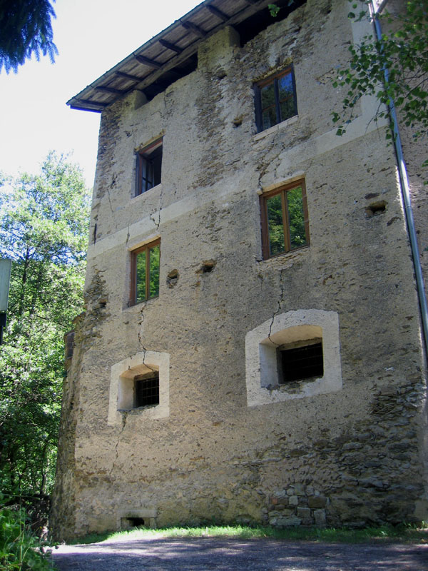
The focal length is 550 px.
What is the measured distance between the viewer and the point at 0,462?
15.2m

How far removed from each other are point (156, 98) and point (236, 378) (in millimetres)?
6776

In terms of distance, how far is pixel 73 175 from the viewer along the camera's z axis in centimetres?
2275

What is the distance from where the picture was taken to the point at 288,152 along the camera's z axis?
8969 mm

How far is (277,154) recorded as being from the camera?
9117 mm

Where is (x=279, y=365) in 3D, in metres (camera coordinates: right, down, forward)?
(0.99, 1.21, 8.23)

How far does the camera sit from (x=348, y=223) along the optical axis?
7.85 m

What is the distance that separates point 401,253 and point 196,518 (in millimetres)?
4773

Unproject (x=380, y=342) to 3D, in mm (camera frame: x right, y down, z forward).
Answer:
(2135, 727, 7000)

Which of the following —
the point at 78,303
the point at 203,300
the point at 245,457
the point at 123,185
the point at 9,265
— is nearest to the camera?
the point at 9,265

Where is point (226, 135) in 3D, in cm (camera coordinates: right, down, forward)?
(23, -275, 1006)

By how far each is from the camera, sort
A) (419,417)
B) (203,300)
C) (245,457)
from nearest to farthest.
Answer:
(419,417), (245,457), (203,300)

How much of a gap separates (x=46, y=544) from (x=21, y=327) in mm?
12814

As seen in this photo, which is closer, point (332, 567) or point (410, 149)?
point (332, 567)

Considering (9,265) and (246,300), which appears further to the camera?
(246,300)

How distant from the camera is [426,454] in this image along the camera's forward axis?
6258 millimetres

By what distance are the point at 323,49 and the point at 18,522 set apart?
27.0 feet

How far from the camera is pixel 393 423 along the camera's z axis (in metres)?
6.59

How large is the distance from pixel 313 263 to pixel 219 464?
3261mm

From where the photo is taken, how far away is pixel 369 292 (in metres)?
7.32

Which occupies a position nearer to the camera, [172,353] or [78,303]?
[172,353]

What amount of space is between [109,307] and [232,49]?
561 centimetres

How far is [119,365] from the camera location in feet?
32.9
